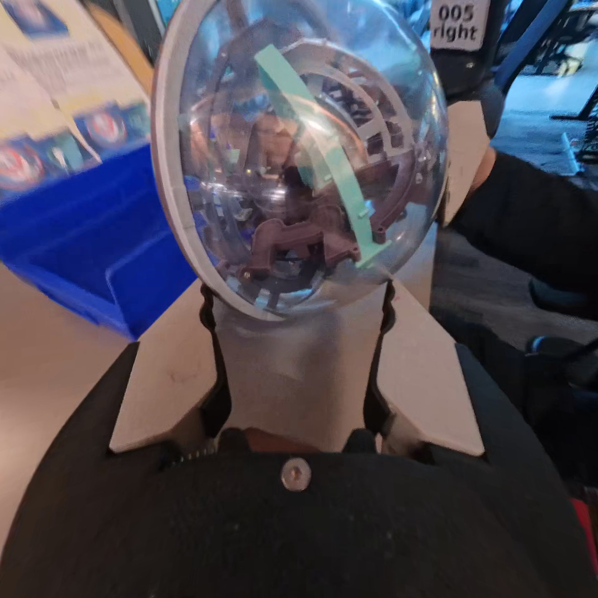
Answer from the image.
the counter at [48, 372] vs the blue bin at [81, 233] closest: counter
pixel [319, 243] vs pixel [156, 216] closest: pixel [319, 243]
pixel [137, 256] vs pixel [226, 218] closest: pixel [226, 218]
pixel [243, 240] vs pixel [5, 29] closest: pixel [243, 240]
